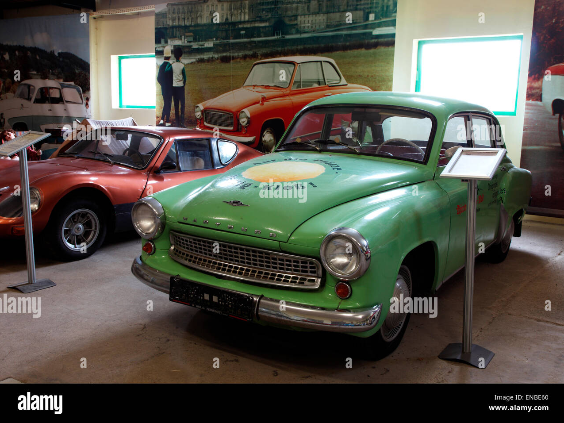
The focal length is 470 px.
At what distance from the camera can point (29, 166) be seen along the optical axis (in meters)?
4.88

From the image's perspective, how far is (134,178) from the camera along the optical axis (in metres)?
4.96

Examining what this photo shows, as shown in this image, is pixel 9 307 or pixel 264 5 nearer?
pixel 9 307

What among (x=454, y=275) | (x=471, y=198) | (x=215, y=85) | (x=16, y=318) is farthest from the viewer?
(x=215, y=85)

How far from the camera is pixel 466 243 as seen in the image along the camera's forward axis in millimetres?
2708

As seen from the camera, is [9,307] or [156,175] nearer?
[9,307]

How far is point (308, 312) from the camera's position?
2334 millimetres

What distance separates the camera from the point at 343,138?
3649mm

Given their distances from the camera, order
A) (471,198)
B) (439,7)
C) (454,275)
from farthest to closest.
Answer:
(439,7)
(454,275)
(471,198)

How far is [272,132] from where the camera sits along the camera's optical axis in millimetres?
7645

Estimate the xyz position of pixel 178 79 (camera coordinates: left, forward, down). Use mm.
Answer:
(2168, 9841, -2768)

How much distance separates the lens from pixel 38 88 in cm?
1079

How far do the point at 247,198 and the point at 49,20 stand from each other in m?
10.6

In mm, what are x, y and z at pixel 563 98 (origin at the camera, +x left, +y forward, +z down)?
(-3972, 6592, -1596)

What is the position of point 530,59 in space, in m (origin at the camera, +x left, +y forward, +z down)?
(-3.58, 6.73, -2.19)

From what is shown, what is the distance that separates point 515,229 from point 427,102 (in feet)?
7.29

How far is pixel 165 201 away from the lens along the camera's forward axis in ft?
10.1

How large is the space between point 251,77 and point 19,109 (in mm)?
6224

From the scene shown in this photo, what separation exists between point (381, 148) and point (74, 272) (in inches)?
116

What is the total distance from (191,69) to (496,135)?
696 cm

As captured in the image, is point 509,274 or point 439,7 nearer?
point 509,274

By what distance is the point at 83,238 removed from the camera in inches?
185
